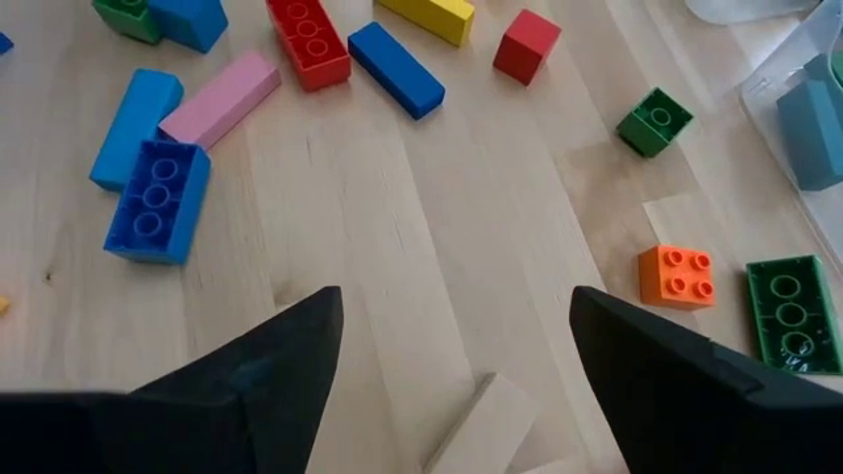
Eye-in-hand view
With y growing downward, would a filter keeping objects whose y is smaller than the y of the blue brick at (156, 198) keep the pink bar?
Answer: yes
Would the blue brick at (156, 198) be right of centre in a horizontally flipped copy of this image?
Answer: yes
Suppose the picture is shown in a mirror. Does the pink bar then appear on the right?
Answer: yes
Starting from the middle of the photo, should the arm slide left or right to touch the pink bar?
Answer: left
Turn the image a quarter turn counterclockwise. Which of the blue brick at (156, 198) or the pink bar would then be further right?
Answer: the blue brick
